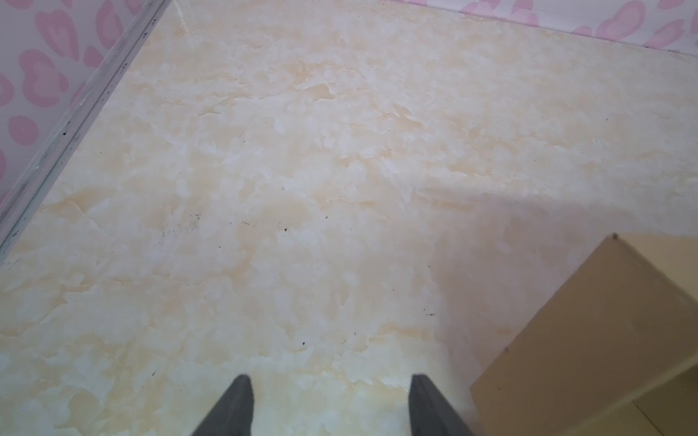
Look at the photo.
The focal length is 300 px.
Q1. what is distance of the spot at (583, 311) to the camera
I need it in m.
A1. 0.155 meters.

Q2. Relative to the camera, is the spot at (146, 319) farther off than the spot at (404, 200)? True or false?
A2. False.

Q3. From the camera, how far is the spot at (448, 221), in m?
A3. 0.348 meters.

